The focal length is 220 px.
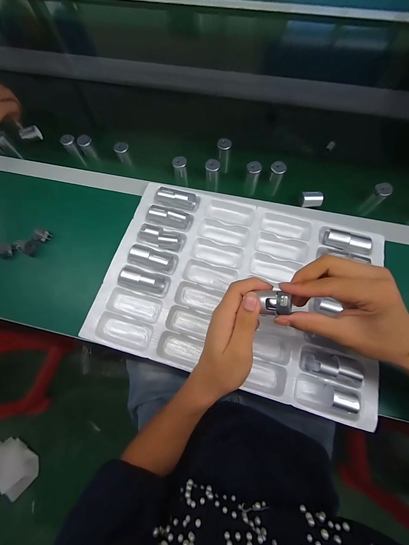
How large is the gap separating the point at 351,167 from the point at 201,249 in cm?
66.1

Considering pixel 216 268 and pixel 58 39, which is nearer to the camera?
pixel 216 268

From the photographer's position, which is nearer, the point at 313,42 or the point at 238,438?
the point at 238,438

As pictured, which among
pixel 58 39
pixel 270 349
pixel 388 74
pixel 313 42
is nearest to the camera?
pixel 270 349

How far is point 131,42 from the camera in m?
1.485

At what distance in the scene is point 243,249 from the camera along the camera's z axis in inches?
15.69

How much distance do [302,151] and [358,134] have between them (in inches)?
6.95

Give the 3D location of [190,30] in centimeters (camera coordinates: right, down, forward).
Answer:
(-10.0, -177.0, 161.8)

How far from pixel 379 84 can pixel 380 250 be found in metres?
1.929

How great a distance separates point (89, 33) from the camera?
137.2 cm

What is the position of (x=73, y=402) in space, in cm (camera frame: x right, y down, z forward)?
(-58.0, 57.3, 97.6)

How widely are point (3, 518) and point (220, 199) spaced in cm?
182.6

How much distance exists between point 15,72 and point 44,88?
0.395ft

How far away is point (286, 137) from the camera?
0.823 m

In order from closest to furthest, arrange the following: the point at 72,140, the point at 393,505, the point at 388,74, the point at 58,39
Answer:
the point at 72,140, the point at 393,505, the point at 58,39, the point at 388,74

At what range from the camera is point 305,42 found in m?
1.717

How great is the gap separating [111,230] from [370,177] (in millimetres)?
814

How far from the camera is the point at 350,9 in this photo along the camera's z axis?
1.437m

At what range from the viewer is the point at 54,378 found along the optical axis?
959mm

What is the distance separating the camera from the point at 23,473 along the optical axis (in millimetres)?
872

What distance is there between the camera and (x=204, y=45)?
1.648 meters

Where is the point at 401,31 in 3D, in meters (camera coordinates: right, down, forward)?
(1.186, -1.446, 1.327)

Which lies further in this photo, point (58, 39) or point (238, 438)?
point (58, 39)
